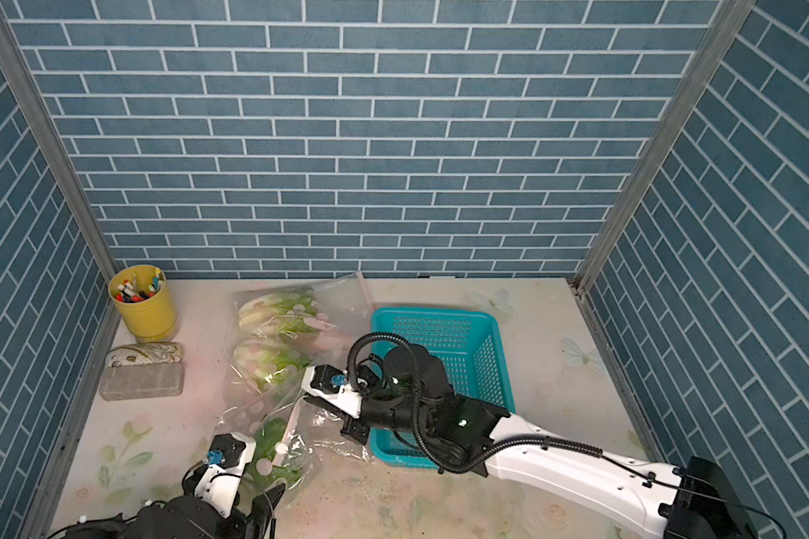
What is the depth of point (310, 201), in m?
1.087
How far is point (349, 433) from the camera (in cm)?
65.6
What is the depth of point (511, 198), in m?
1.084
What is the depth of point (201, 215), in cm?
112.3
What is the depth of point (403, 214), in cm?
112.3
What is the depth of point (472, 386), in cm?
104.0
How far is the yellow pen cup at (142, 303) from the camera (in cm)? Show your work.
Edges: (132, 263), (151, 343)
Real size ≈ 17.6 cm
Size in pixels = sqrt((151 - 132)^2 + (343 - 263)^2) = 82 px
Focal length ≈ 490 px
Distance = focal length * real size / size in pixels = 490 * 17.6 / 82 = 105.2 cm
